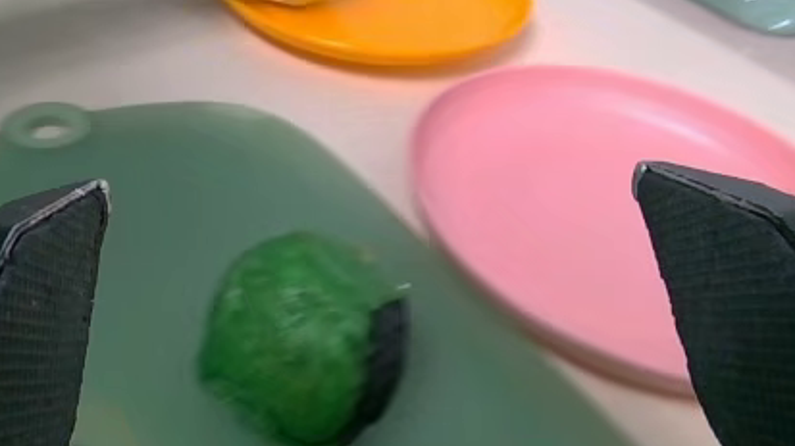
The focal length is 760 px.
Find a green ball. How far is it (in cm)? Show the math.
Pixel: (308, 325)
Edges: (265, 434), (346, 245)
Apparent size = √((346 − 265)² + (434 − 245)²) = 206 px
Physical size ≈ 5.4 cm
Distance = focal length × physical size ÷ apparent size = 760 × 5.4 ÷ 206 = 19.9 cm
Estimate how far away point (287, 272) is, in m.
0.199
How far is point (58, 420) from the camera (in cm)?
8.1
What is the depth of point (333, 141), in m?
0.347
